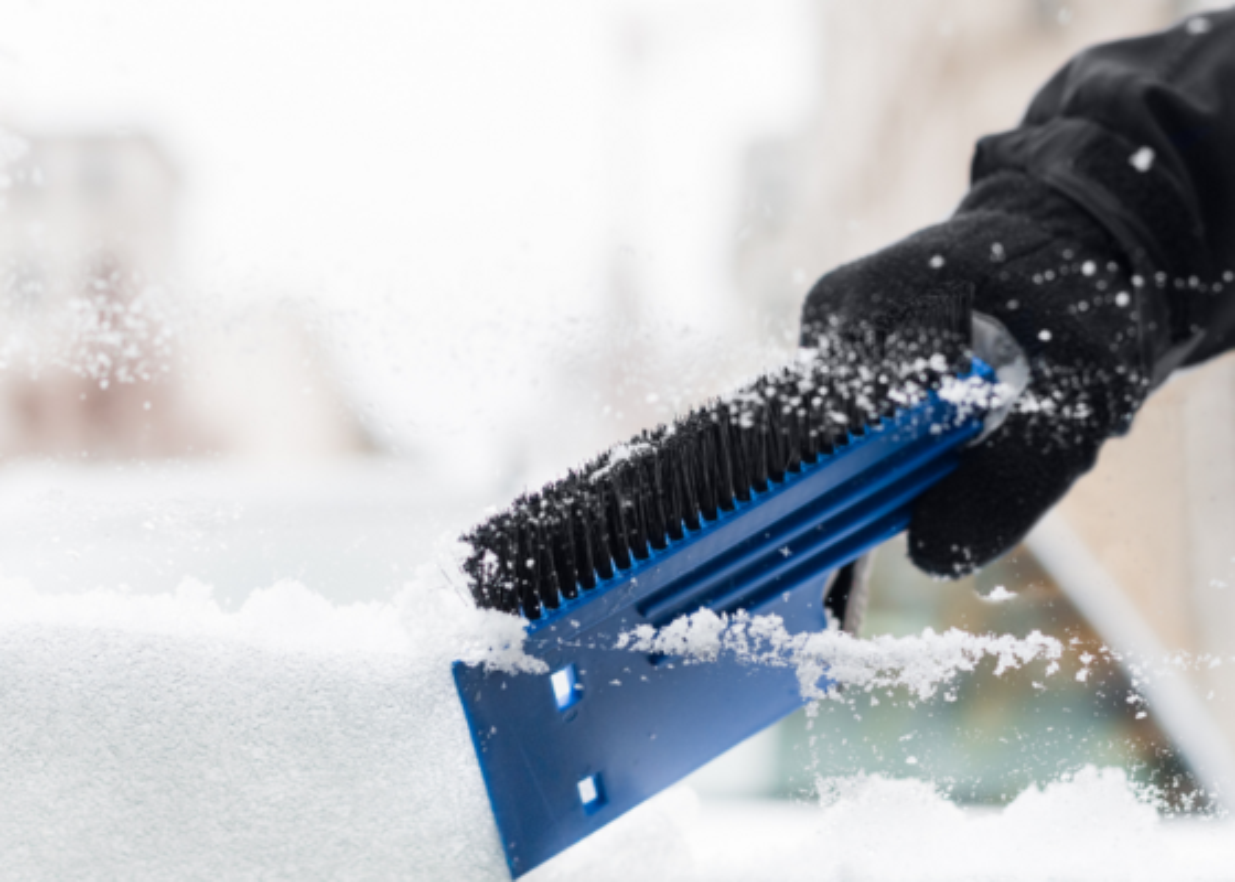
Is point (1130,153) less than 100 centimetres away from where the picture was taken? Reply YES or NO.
YES
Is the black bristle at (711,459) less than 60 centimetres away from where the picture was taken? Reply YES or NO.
YES
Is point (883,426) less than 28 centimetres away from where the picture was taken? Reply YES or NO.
NO
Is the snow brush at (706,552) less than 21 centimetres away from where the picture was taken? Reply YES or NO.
NO
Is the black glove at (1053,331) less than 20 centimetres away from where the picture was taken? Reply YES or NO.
NO
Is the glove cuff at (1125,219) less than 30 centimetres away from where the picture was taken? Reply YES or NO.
NO
